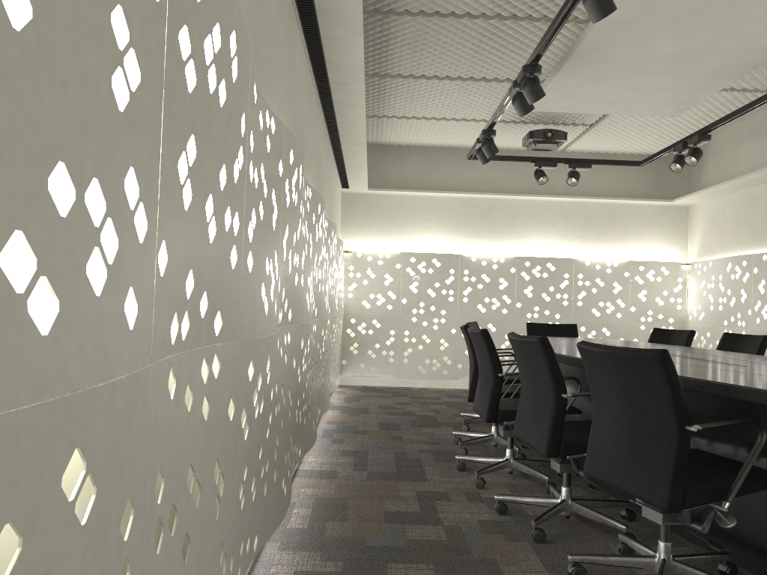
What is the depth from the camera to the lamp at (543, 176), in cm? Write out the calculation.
Opposite edges: (542, 161), (542, 185)
True size across the view ≈ 19.4 cm
Apparent size = 185 - 161 = 24 px
Focal length ≈ 660 px
Distance from the camera = focal length · true size / apparent size = 660 · 19.4 / 24 = 533.5 cm
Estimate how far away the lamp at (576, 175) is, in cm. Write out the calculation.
Opposite edges: (568, 165), (592, 165)
True size across the view ≈ 19.5 cm
Apparent size = 592 - 568 = 24 px
Distance from the camera = focal length · true size / apparent size = 660 · 19.5 / 24 = 536.2 cm
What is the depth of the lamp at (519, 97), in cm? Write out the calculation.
Opposite edges: (512, 81), (531, 111)
True size across the view ≈ 18.9 cm
Apparent size = √((531 - 512)² + (111 - 81)²) = 36 px
Distance from the camera = focal length · true size / apparent size = 660 · 18.9 / 36 = 346.5 cm
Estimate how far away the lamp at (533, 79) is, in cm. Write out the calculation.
Opposite edges: (529, 63), (534, 103)
True size across the view ≈ 20.2 cm
Apparent size = √((534 - 529)² + (103 - 63)²) = 40 px
Distance from the camera = focal length · true size / apparent size = 660 · 20.2 / 40 = 333.3 cm
